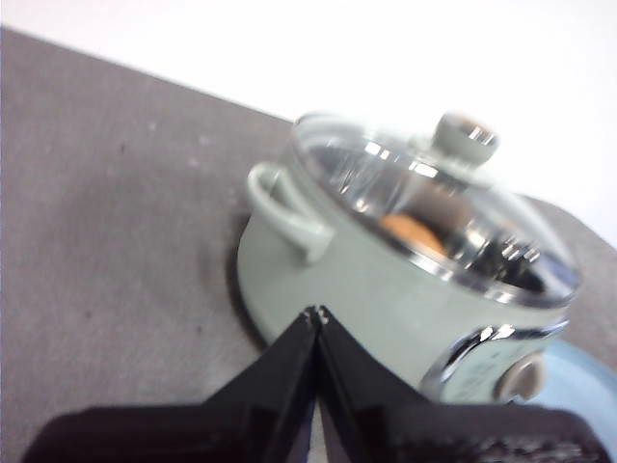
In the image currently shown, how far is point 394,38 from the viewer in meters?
0.790

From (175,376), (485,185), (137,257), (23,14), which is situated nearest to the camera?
(175,376)

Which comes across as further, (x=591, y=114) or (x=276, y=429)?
(x=591, y=114)

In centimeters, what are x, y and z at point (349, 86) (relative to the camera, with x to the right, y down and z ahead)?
(6.4, -27.5, 82.6)

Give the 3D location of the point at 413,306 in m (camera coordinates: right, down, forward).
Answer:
(0.055, 0.042, 0.247)

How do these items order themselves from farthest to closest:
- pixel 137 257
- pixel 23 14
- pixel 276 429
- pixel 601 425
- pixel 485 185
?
pixel 23 14, pixel 601 425, pixel 137 257, pixel 485 185, pixel 276 429

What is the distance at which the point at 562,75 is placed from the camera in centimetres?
93.5

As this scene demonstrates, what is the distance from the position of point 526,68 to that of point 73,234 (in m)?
0.897

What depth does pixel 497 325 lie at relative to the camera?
0.828 feet

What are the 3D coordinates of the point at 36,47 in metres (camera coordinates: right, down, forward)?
(-0.399, -0.263, 0.626)

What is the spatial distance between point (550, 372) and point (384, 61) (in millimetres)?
595

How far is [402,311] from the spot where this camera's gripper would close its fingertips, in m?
0.128

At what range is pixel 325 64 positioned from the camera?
0.786 m

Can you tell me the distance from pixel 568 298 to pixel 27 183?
1.411ft

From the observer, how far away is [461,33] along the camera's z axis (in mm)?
816

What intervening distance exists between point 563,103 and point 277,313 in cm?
96.3

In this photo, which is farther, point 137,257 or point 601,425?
point 601,425

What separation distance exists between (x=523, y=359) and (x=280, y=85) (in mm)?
653

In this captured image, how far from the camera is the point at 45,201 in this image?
1.205 feet

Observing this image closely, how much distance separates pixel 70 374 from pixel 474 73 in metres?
0.869

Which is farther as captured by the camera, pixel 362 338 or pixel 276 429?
pixel 362 338

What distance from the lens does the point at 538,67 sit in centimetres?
90.4

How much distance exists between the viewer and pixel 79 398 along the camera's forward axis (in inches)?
9.69

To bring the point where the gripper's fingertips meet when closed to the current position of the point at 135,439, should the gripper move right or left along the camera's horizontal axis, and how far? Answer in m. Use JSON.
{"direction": "left", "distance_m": 0.021}

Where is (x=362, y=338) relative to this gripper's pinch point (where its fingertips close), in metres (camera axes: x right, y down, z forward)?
(0.028, 0.037, 0.131)

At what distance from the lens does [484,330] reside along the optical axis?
9.90 inches

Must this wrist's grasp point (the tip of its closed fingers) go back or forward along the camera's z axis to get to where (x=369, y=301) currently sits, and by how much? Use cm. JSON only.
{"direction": "forward", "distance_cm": 12.2}
